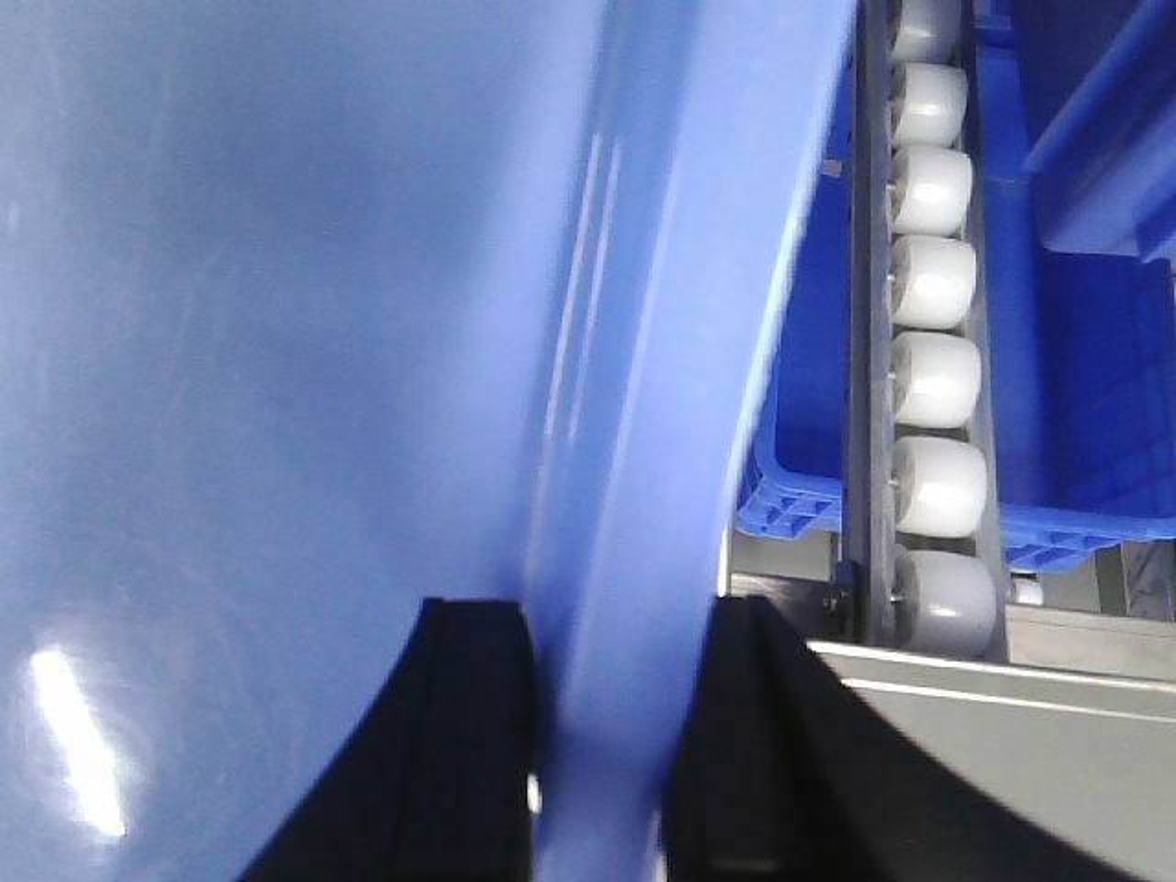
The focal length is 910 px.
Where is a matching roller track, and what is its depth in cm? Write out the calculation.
Location: (938, 386)
Edges: (850, 335), (985, 326)
Span in pixels = sqrt((985 - 850)**2 + (335 - 326)**2) = 135 px
True span ~ 4.0 cm
Distance from the camera = focal length * true span / span in pixels = 910 * 4.0 / 135 = 27.0 cm
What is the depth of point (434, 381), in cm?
17.3
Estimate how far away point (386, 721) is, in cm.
8.5
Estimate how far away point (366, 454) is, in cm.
17.0
